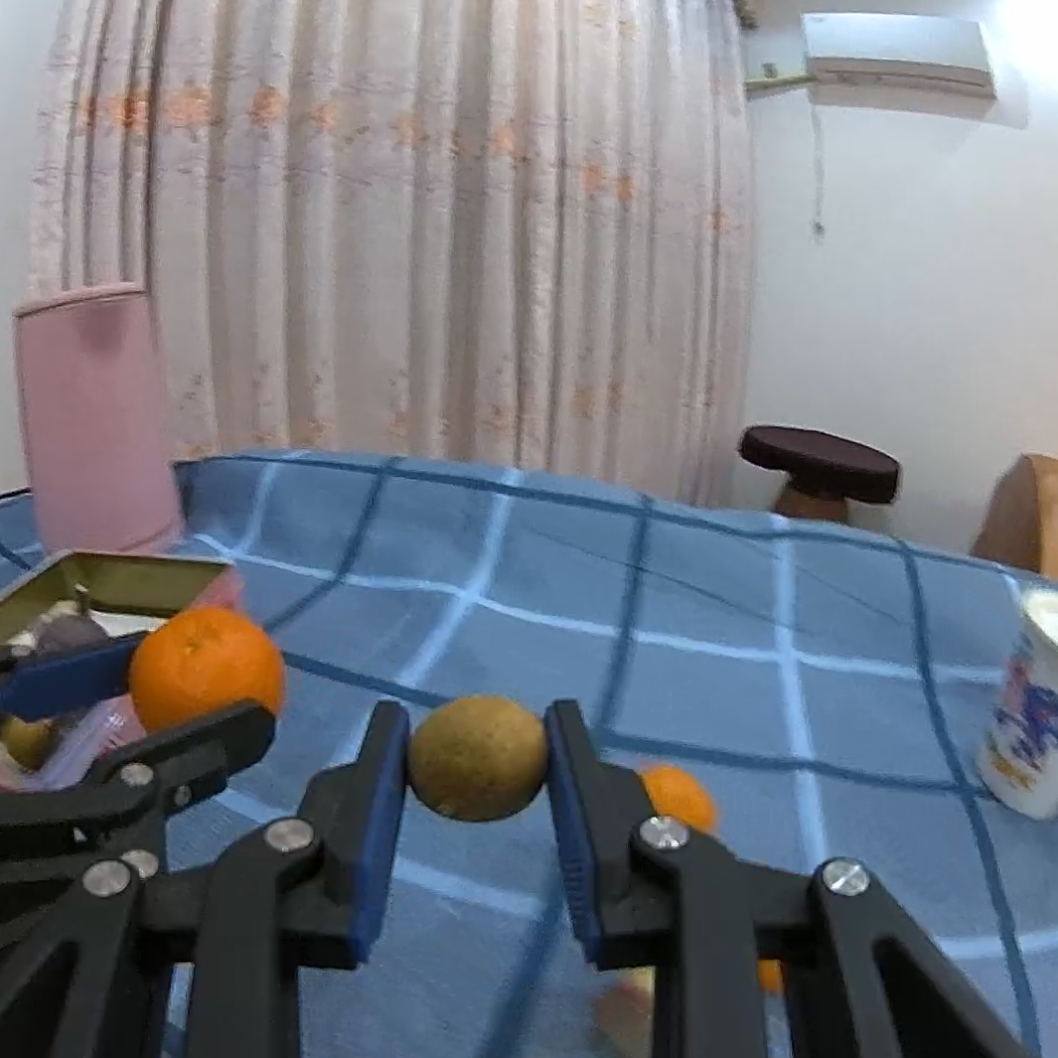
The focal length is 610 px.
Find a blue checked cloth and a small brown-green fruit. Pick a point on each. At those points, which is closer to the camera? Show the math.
Blue checked cloth: pixel (817, 669), depth ≈ 32.9 cm
Small brown-green fruit: pixel (480, 754), depth ≈ 10.3 cm
Compare the depths: 10.3 < 32.9
Closer to the camera: small brown-green fruit
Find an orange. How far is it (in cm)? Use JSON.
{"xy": [210, 660], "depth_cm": 15.2}
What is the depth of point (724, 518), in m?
0.424
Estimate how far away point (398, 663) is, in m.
0.339
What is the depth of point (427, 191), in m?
1.207
